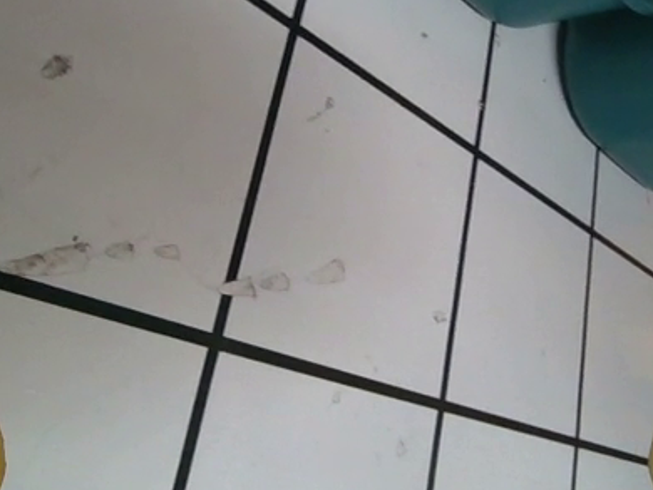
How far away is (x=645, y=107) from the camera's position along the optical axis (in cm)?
29.0

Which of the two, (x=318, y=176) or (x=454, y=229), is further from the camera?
(x=454, y=229)

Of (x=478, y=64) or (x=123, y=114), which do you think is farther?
(x=478, y=64)

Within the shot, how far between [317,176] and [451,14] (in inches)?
4.11

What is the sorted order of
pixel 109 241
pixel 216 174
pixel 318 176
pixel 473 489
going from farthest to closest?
1. pixel 473 489
2. pixel 318 176
3. pixel 216 174
4. pixel 109 241

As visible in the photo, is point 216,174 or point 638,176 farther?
point 638,176

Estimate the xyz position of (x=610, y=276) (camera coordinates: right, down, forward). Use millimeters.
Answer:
(144, 16, 339)

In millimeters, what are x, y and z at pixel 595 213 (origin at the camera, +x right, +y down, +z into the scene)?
(135, -16, 333)

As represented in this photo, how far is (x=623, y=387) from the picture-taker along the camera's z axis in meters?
0.341

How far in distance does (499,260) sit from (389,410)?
0.281ft

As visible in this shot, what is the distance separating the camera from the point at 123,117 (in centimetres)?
16.4

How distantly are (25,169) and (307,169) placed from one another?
0.085m

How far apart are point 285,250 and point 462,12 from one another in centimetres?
13.8

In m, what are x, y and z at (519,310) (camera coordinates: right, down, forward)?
(0.081, 0.027, 0.280)

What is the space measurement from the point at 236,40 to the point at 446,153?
10.0 cm

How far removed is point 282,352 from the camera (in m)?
0.195

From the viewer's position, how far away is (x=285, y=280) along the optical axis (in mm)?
197

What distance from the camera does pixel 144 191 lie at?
0.167 metres

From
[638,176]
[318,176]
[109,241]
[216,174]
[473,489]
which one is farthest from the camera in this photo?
[638,176]

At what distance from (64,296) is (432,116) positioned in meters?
0.152

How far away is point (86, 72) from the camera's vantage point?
158mm

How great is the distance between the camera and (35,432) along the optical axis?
0.147 metres

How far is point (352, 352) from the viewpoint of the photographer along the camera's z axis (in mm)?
214
